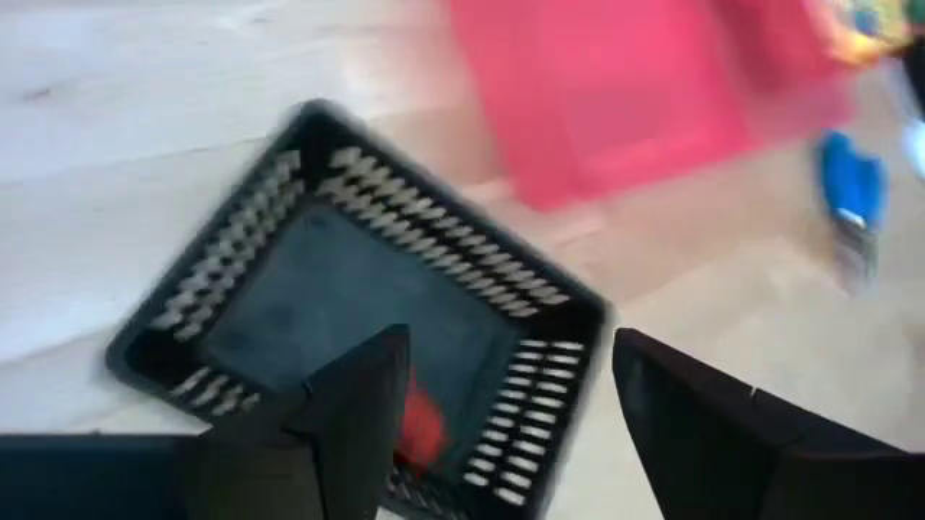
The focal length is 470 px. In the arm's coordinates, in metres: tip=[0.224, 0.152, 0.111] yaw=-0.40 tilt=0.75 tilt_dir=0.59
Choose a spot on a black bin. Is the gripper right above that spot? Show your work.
Black bin: pixel (341, 250)
Going straight down, the gripper lands at: (368, 366)
Error right in the picture ≈ -0.016 m
Error up in the picture ≈ 0.053 m
Picture right, in the arm's axes = (cos(yaw), sin(yaw)) = (cos(-0.40), sin(-0.40)) = (0.921, -0.389)
Picture up, in the arm's axes = (-sin(yaw), cos(yaw)) = (0.389, 0.921)
Move = error right · picture right + error up · picture up = -0.016 · (0.921, -0.389) + 0.053 · (0.389, 0.921) = (0.006, 0.055) m
New position = tip + move = (0.224, 0.152) + (0.006, 0.055) = (0.230, 0.207) m
Distance to move = √(0.006² + 0.055²) = 0.055 m
Lined up (within 0.02 m)? 0.055 ≥ 0.02, so no
